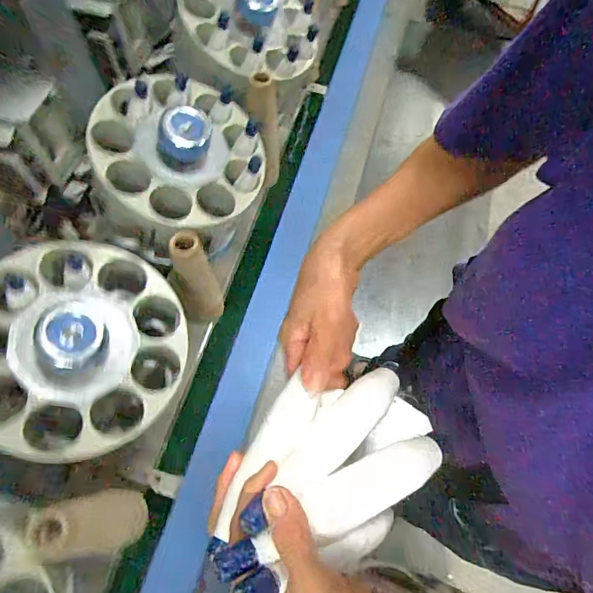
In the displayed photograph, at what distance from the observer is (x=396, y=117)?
1845 millimetres

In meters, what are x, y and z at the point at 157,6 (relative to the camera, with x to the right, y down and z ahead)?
(-0.249, -0.517, 0.745)

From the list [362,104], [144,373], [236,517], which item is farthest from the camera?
[362,104]

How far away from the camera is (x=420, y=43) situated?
192.9 centimetres

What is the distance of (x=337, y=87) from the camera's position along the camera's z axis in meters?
1.62

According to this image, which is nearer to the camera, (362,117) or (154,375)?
(154,375)

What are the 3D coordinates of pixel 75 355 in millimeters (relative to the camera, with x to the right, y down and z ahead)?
(-231, 61, 436)

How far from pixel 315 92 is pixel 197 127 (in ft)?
3.02

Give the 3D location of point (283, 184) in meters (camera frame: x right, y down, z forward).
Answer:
(-0.042, -0.380, 1.412)

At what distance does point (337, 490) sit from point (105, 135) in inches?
20.92

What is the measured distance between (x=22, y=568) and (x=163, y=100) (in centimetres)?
58.4

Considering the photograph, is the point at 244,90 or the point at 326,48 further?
the point at 326,48

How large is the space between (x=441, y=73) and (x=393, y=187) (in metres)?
1.94

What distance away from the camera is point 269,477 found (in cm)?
27.7

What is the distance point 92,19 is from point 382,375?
0.75 m

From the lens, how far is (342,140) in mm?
1746

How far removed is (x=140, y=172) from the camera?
0.58m

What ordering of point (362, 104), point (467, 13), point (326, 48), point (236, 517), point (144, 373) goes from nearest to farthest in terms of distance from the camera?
point (236, 517) → point (144, 373) → point (326, 48) → point (362, 104) → point (467, 13)

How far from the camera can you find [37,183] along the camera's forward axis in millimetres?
683

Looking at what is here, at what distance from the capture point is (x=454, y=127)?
33.2cm

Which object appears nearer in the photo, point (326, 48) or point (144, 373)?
point (144, 373)

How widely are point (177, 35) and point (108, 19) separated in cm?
13.9

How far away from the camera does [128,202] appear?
1.800 ft
